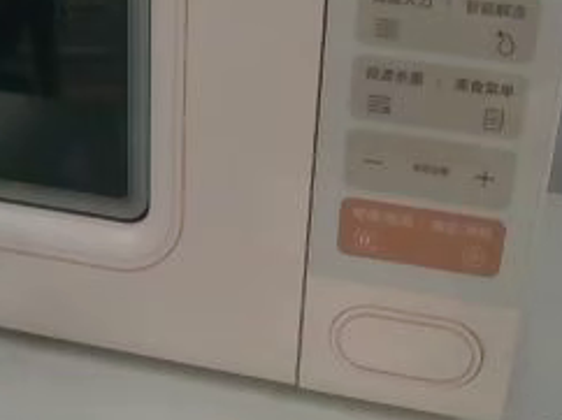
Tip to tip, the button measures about 5.8 cm.
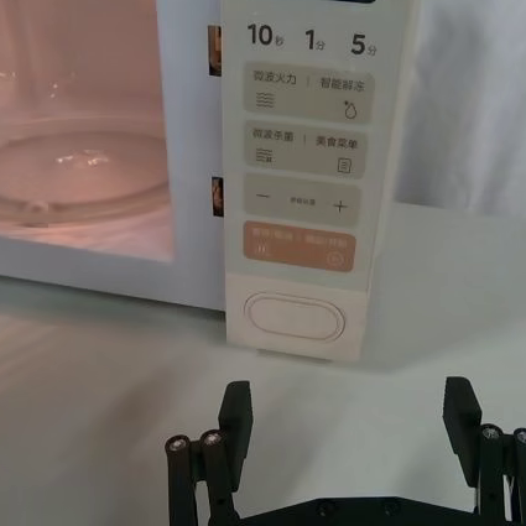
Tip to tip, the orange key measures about 5.8 cm.
